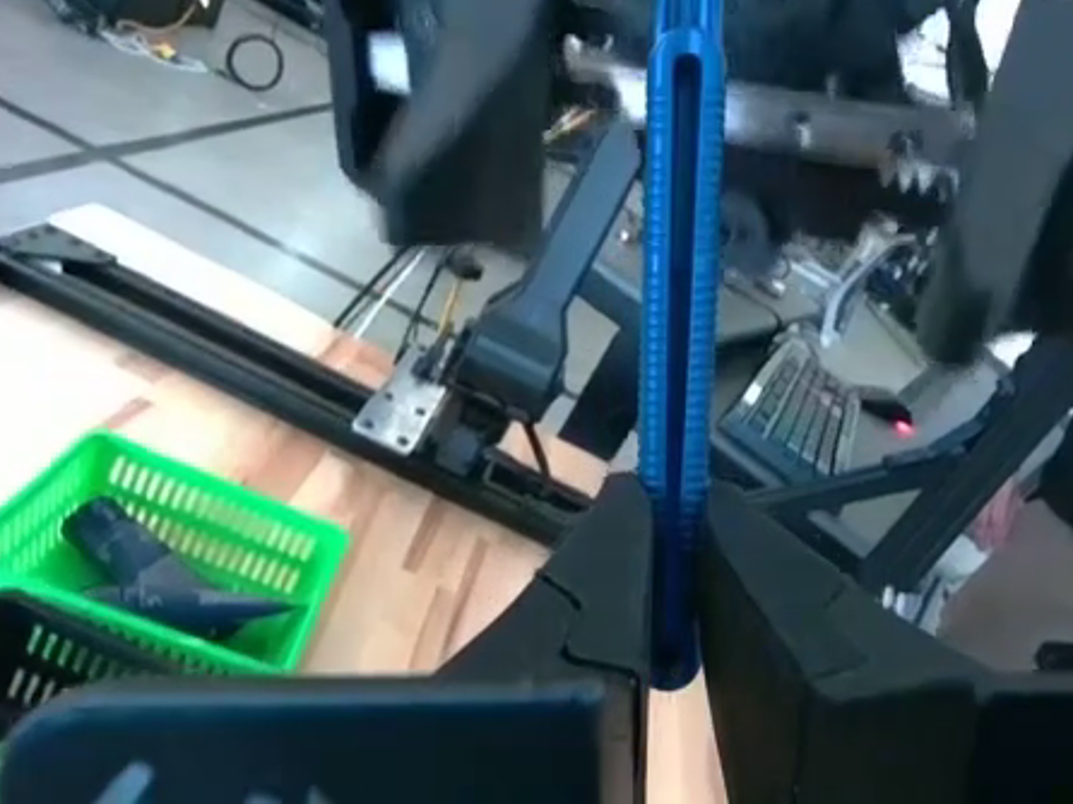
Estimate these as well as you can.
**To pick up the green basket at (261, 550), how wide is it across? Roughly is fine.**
Just about 6 inches.

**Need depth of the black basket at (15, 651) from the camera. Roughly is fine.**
Roughly 13 inches from the viewpoint.

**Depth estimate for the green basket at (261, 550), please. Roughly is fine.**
18 inches, roughly.

